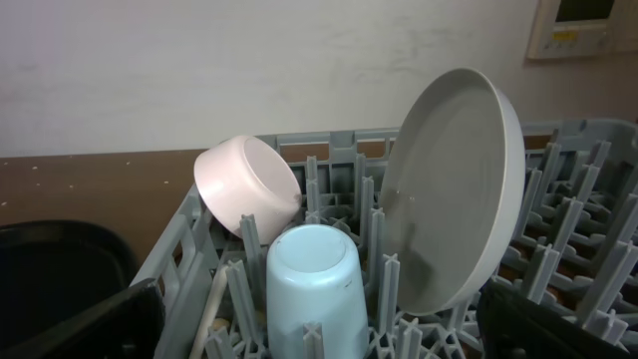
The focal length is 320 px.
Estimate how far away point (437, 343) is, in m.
0.24
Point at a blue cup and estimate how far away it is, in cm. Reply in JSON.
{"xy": [314, 284], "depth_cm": 18.6}
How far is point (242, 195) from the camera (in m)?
0.29
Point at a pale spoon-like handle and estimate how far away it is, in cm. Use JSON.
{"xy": [212, 305], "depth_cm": 28.7}
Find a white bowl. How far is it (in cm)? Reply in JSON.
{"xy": [247, 186], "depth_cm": 29.5}
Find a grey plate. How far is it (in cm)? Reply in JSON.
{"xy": [454, 189], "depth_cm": 24.7}
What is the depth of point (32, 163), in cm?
63.2
